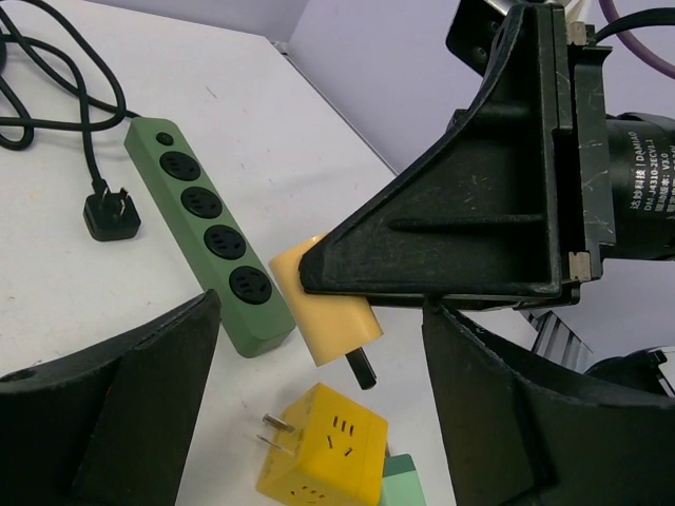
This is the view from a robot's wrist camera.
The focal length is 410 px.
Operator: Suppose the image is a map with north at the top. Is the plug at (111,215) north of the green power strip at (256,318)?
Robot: yes
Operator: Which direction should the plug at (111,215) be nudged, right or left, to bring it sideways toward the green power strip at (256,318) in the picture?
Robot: right
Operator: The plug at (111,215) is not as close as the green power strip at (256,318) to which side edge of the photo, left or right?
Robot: right
